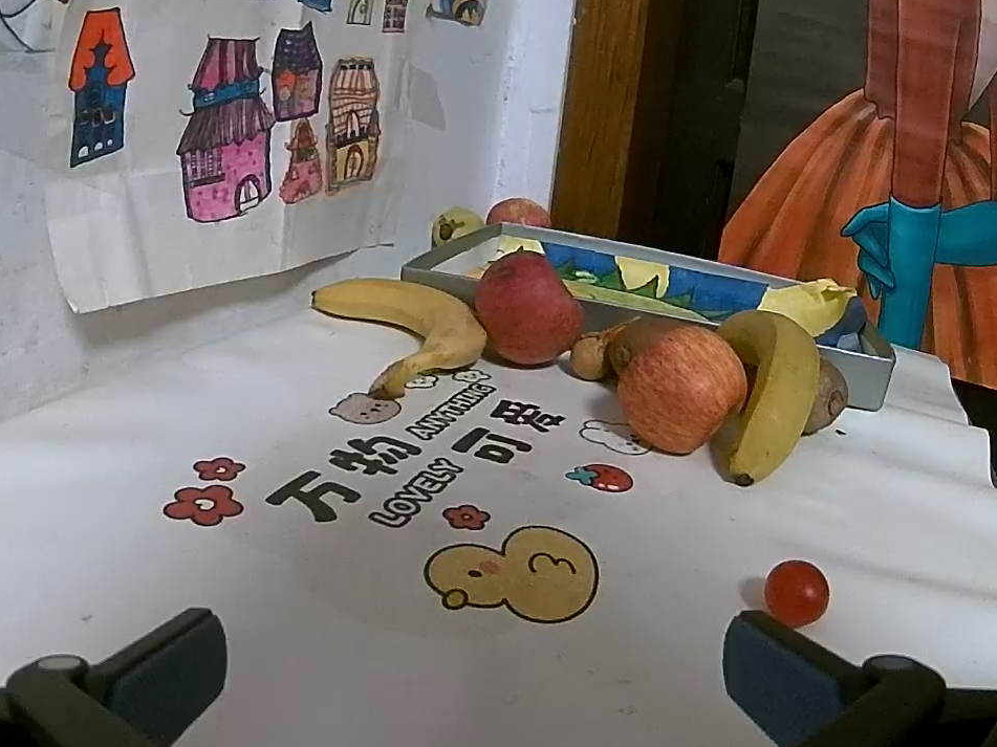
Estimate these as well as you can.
- Does the red apple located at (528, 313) appear to the left or to the right of the banana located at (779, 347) in the frame?
= left
- If the red apple were slid to the small red fruit located at (796, 592), which way would it move in the image, down or up?
= down
- Across the image, toward the red apple, which way does the small red fruit located at (796, 592) need to go? Left or right?
= left
- to bring the banana to the small red fruit located at (796, 592), closer to camera or farther from camera?
= closer
- Would the robot find the red apple narrow enough for its fingers, which open to 0.03 m?
= No.
- If the robot picked up the small red fruit located at (796, 592), which way would it have to carry it in the image to reach the banana, down or up?
= up
- When the red apple is moved over to the small red fruit located at (796, 592), does it end up farther from the camera or closer to it?
= closer
